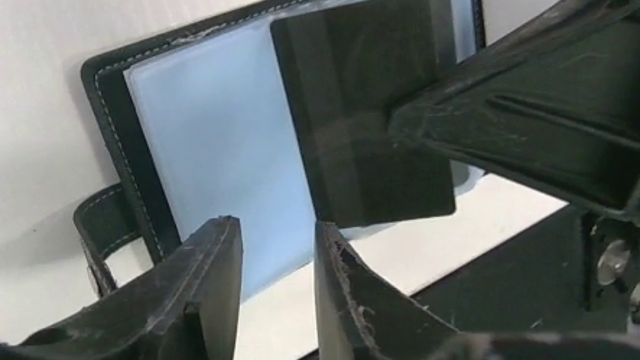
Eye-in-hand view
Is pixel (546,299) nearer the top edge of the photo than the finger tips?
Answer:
No.
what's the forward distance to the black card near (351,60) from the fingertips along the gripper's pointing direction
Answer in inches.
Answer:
2.9in.
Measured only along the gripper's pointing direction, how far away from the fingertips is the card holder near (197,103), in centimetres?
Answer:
5.3cm.
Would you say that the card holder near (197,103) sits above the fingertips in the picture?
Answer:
Yes.
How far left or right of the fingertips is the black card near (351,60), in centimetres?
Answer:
Right 2.5cm.
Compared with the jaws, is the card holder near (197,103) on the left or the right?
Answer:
Left.
